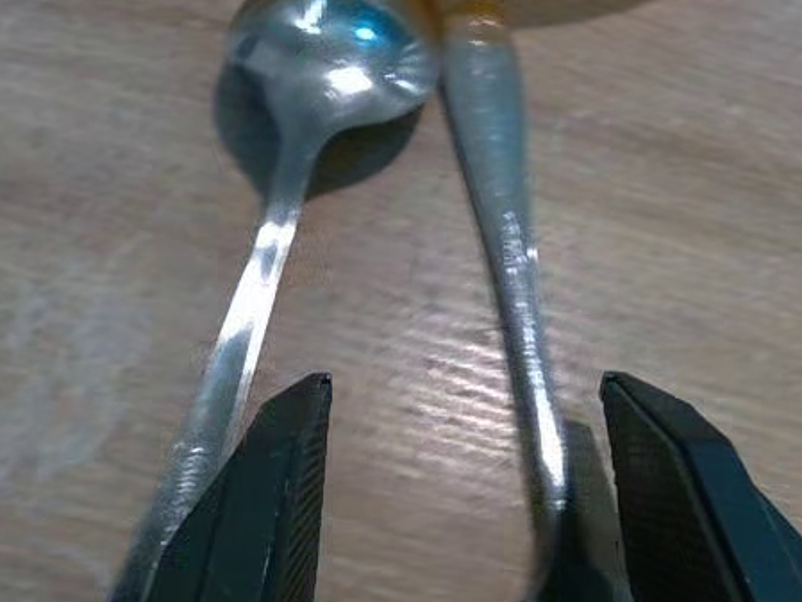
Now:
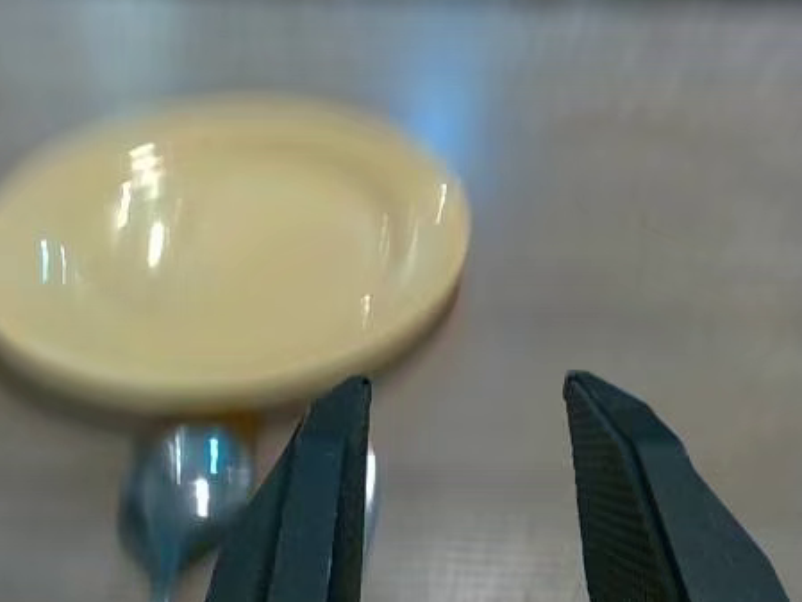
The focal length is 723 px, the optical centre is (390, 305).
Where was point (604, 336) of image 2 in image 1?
out of view
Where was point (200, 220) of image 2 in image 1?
out of view
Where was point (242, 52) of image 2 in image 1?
out of view
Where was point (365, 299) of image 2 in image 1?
out of view
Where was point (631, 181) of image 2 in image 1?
out of view
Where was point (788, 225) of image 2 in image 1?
out of view
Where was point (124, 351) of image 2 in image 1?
out of view
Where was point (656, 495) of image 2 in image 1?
on the gripper
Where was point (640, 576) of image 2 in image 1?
on the gripper
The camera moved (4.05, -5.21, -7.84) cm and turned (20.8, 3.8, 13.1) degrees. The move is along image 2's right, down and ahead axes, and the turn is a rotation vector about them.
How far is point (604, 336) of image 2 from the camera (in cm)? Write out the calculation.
Match in image 1: out of view, so can't triangulate
Estimated depth ≈ 26.9 cm
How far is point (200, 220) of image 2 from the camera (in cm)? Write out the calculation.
Match in image 1: out of view, so can't triangulate
Estimated depth ≈ 31.0 cm
